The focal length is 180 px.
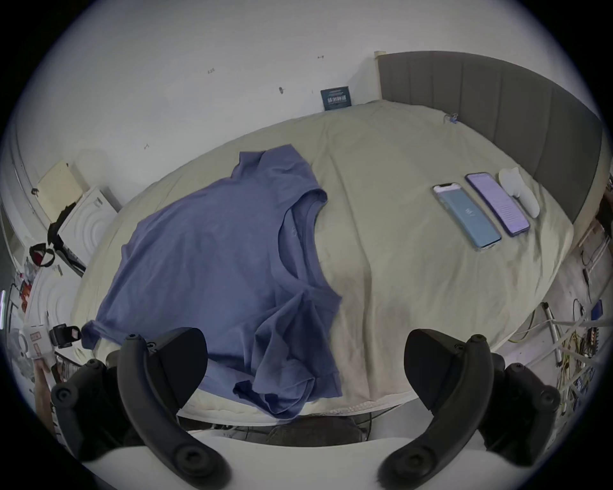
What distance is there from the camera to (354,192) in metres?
0.30

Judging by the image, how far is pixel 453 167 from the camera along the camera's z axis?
28.9 centimetres

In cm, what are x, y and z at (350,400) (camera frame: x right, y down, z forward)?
(4.3, 15.3, 13.2)

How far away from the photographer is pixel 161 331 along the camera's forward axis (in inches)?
8.39

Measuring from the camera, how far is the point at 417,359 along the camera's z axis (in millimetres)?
65

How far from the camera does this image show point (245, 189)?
0.40 meters

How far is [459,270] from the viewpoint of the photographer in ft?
0.58

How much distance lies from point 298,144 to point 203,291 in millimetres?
481

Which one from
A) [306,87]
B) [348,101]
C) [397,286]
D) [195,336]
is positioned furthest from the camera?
[348,101]

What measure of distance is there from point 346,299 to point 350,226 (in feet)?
0.37

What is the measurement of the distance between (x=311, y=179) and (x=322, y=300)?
0.23 meters

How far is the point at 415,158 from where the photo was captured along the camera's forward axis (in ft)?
1.09

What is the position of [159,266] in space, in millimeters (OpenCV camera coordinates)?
(-323, 47, 311)

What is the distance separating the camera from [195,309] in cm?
23.2

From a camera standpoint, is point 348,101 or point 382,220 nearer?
point 382,220

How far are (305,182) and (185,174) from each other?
72.9cm

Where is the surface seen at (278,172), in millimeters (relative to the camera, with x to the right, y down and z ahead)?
(-64, -163, 383)

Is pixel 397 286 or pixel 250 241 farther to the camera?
pixel 250 241

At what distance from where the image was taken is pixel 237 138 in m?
0.86

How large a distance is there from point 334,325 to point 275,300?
0.259ft

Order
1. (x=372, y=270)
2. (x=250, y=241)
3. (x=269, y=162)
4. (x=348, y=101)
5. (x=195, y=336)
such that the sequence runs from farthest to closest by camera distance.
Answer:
(x=348, y=101) → (x=269, y=162) → (x=250, y=241) → (x=372, y=270) → (x=195, y=336)

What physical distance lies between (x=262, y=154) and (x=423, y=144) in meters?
0.44

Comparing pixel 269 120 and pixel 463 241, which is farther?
pixel 269 120
